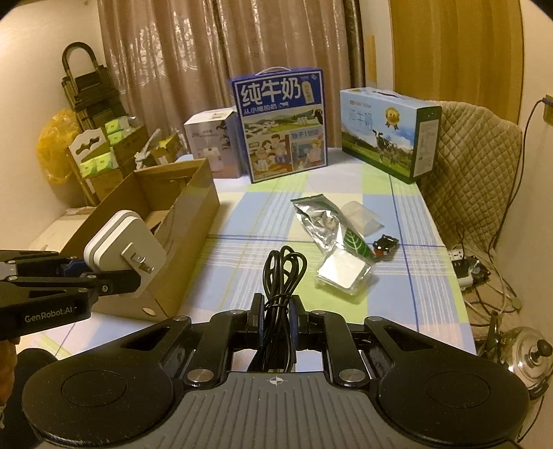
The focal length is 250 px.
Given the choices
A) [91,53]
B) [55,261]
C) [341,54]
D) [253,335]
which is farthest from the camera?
[91,53]

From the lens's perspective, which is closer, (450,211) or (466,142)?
(466,142)

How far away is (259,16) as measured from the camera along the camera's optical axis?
111.9 cm

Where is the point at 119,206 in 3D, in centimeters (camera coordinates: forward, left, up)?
(52.2, 36.4, 7.5)

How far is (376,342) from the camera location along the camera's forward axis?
7.4cm

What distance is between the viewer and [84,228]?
0.409 metres

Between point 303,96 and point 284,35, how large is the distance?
3.603 ft

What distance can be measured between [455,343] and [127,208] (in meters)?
0.702

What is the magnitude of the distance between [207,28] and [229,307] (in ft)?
5.508

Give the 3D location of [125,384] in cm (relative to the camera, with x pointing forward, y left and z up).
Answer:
(4.7, 3.6, -3.5)

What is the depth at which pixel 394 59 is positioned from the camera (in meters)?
0.570

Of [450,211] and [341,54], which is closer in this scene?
[450,211]

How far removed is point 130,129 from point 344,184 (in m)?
1.442

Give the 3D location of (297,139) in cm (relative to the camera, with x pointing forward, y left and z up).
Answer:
(63.8, -5.5, 25.7)

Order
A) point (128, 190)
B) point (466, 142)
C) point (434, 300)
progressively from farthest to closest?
point (466, 142) → point (128, 190) → point (434, 300)

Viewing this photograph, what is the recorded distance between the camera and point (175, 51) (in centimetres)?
135.0

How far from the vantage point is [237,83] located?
0.510 m

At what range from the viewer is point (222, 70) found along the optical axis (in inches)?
53.83

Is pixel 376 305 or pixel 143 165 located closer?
pixel 376 305

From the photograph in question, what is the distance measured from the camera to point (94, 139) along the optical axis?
4.354 ft

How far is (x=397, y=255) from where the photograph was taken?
0.427 metres

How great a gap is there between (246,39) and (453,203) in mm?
1485

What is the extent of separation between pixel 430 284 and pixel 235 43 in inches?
64.89
